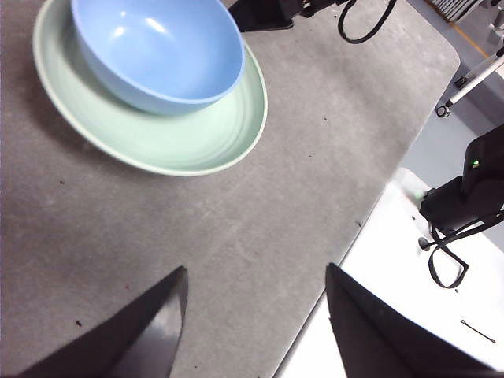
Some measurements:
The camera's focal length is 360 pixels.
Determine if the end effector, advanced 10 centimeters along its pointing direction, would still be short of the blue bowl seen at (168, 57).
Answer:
yes
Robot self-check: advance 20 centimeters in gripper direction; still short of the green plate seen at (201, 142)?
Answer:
yes
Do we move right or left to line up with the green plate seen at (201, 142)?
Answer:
left
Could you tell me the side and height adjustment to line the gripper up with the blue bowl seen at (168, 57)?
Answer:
left 9.7 centimeters, up 6.9 centimeters
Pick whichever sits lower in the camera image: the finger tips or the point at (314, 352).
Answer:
the point at (314, 352)
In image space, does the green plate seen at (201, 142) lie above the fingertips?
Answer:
yes
